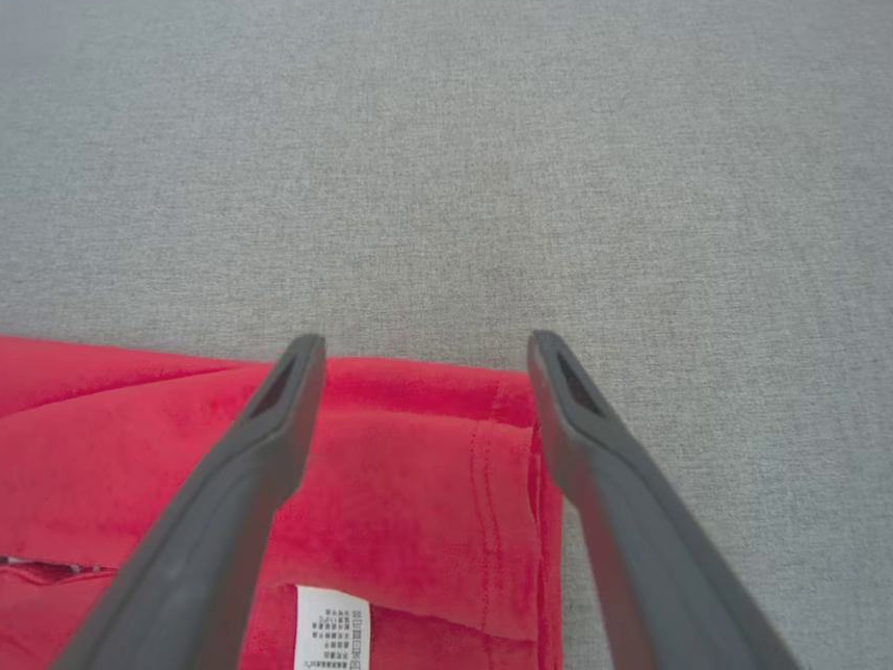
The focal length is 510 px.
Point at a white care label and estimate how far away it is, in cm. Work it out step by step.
Location: (334, 614)
Endpoints: (297, 627), (369, 627)
Size in the image = 369 - 297 = 72 px
Actual size ~ 2.4 cm
Distance from the camera = focal length * actual size / size in the image = 510 * 2.4 / 72 = 17.0 cm
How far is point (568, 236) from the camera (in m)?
0.21
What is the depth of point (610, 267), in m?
0.21
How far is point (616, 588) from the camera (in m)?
0.07
